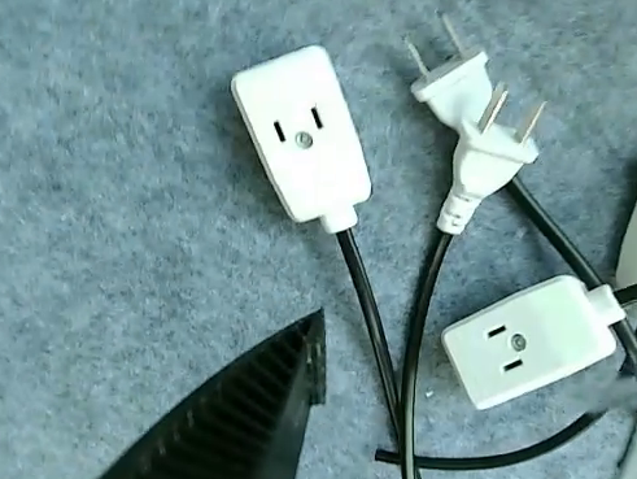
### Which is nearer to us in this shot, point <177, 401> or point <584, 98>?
Point <584, 98>

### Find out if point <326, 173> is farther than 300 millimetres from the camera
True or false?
False

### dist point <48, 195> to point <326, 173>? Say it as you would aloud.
One hundred one millimetres

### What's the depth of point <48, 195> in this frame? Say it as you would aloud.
Two hundred nine millimetres

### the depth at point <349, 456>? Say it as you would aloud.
Two hundred thirty-three millimetres

